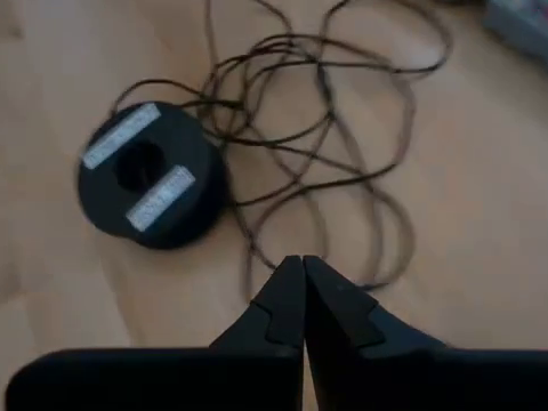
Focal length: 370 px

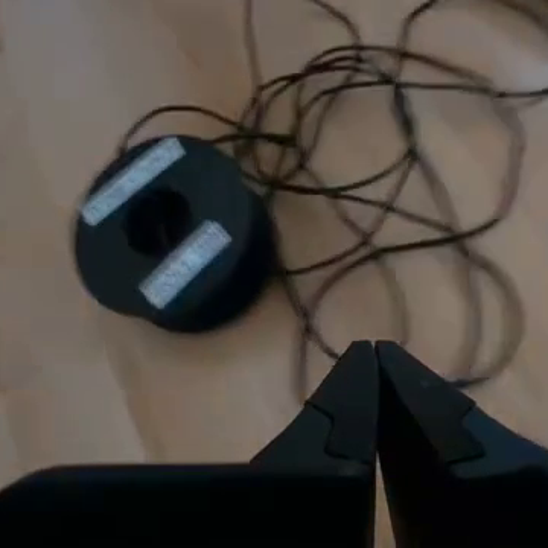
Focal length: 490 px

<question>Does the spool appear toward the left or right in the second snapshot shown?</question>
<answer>left</answer>
